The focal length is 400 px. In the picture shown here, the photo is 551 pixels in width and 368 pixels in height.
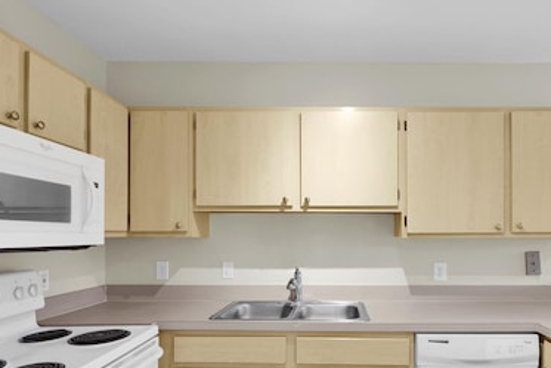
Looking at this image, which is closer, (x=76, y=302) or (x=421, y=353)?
(x=421, y=353)

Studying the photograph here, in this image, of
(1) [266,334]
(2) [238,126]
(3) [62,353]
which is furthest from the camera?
(2) [238,126]

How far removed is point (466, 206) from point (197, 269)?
1.69 m

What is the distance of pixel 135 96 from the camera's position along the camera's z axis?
9.26ft

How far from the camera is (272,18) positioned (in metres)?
2.18

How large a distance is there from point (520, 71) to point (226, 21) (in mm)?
1831

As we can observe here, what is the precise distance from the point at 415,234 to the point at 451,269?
0.49 metres

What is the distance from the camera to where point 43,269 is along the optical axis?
2151mm

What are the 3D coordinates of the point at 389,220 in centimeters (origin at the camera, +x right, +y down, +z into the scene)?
(74, 24, 245)

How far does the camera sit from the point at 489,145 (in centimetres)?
210

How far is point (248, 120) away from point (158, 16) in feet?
2.21

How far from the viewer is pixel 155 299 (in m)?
2.61

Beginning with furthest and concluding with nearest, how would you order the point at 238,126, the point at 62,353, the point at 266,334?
the point at 238,126 → the point at 266,334 → the point at 62,353

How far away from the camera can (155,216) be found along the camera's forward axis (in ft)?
7.74

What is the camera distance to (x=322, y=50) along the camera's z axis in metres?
2.49

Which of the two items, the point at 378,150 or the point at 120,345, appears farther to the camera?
the point at 378,150

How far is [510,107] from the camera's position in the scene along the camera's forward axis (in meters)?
2.30

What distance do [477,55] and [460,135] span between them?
635mm

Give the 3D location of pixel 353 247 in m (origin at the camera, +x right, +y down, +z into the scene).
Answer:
(0.51, 0.41, 2.48)

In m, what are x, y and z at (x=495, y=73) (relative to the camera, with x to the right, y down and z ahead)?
(1.43, -0.71, 2.48)

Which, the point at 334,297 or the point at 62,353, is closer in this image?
the point at 62,353

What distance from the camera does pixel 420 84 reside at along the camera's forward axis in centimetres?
255

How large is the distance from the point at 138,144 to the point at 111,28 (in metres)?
0.63
